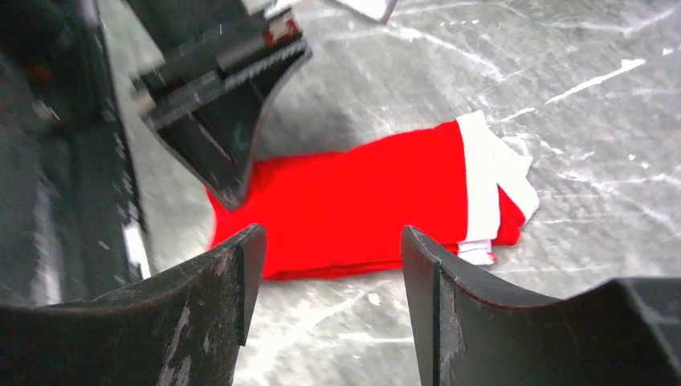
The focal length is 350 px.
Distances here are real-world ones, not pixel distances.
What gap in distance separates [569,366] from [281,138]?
0.855 feet

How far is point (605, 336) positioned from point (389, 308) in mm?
205

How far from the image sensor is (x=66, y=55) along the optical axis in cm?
30.8

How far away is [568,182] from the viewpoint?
261 mm

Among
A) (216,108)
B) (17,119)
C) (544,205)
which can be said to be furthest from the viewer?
(17,119)

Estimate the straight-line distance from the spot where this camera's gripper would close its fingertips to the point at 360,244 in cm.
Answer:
8.1

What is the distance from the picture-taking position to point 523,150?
273mm

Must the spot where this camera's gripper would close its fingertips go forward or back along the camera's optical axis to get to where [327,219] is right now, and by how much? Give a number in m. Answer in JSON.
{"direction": "forward", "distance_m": 0.084}

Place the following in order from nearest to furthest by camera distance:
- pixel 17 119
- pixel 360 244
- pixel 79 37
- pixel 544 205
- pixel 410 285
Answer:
pixel 410 285 < pixel 360 244 < pixel 544 205 < pixel 17 119 < pixel 79 37

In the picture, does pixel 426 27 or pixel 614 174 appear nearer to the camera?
pixel 614 174

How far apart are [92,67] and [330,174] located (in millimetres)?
250

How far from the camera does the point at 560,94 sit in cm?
29.0

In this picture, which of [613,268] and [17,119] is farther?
[17,119]

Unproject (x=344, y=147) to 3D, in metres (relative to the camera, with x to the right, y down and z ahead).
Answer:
(-0.002, -0.035, 0.278)

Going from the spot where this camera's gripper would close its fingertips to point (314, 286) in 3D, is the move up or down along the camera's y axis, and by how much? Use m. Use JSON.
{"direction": "down", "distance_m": 0.047}

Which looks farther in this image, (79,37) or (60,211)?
(79,37)

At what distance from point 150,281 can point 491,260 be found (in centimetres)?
20.6

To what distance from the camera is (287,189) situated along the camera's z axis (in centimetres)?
24.1

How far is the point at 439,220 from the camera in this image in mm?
229

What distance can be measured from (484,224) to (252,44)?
175mm

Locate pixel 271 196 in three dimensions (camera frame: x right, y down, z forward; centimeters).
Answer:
(-5.2, 0.4, 24.0)

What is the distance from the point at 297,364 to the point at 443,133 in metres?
0.185

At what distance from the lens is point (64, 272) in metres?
0.247

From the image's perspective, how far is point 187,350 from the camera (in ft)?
0.261

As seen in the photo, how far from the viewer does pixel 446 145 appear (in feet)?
0.804

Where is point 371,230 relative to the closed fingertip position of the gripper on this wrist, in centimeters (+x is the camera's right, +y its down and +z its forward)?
(2.2, 0.7, 8.1)

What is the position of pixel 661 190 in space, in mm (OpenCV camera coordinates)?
(234, -1, 257)
